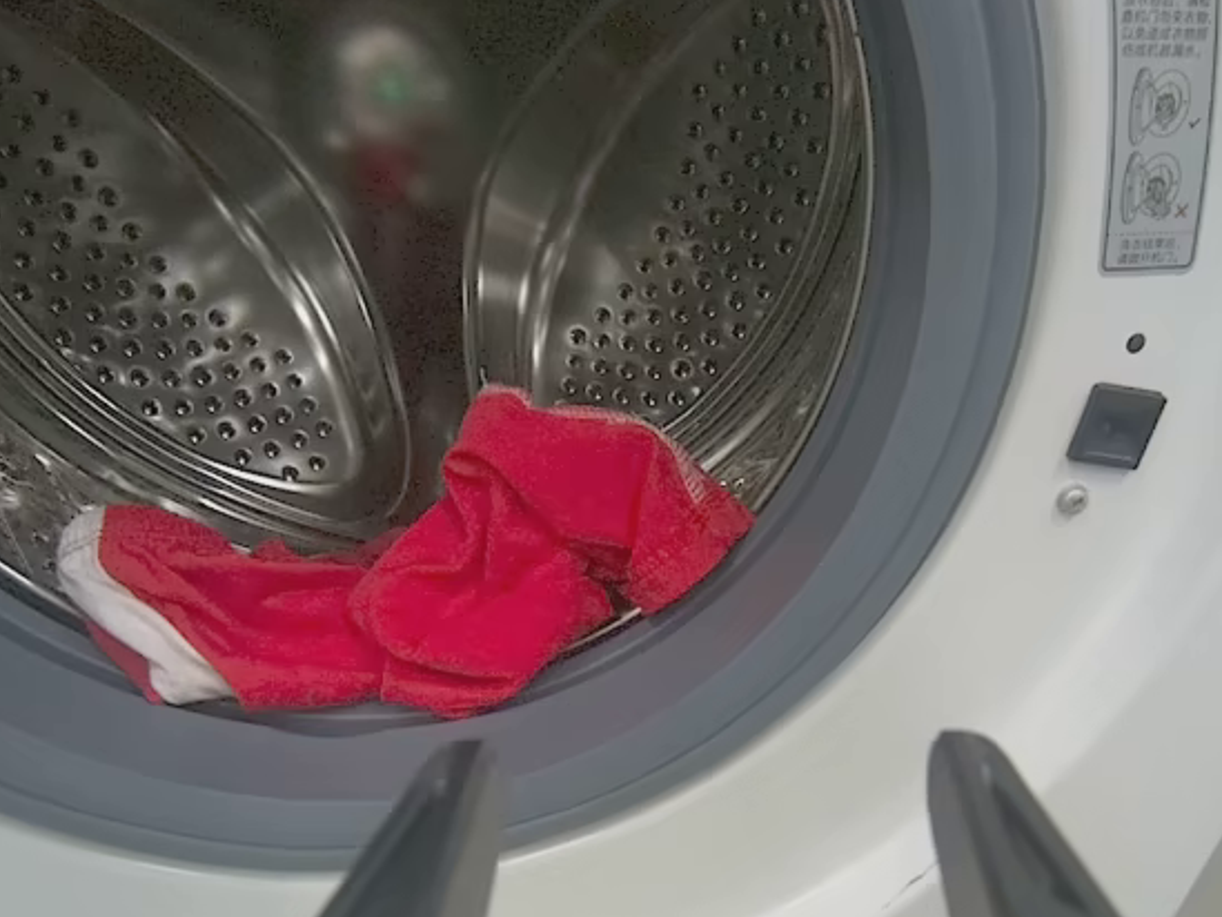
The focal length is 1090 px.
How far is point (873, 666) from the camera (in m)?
0.312
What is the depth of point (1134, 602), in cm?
30.5
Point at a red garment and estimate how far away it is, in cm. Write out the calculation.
Pixel: (579, 513)
Opposite edges: (121, 663), (712, 479)
Size in the image = sqrt((712 - 121)**2 + (663 - 479)**2) = 619 px
True size ~ 18.5 cm
Distance = focal length * true size / size in the image = 1090 * 18.5 / 619 = 32.6 cm
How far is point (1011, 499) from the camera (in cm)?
28.8
